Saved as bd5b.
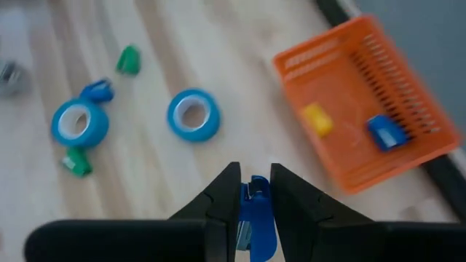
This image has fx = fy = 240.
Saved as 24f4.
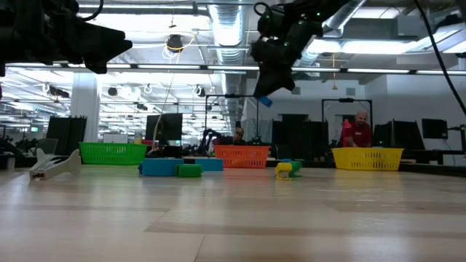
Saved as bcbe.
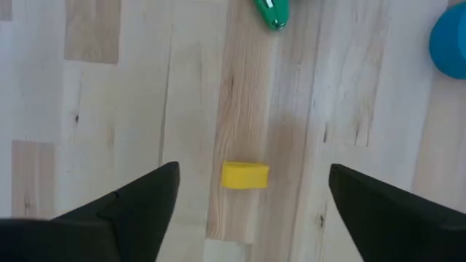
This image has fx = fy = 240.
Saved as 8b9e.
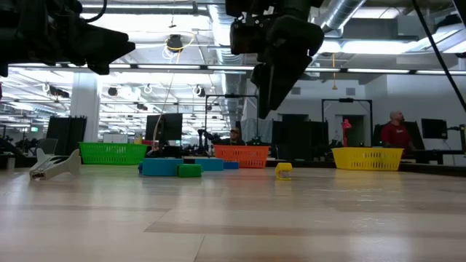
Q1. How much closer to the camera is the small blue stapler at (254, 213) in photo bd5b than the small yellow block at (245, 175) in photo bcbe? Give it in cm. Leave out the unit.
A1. 9.2

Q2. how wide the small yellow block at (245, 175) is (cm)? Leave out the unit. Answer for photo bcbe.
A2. 2.1

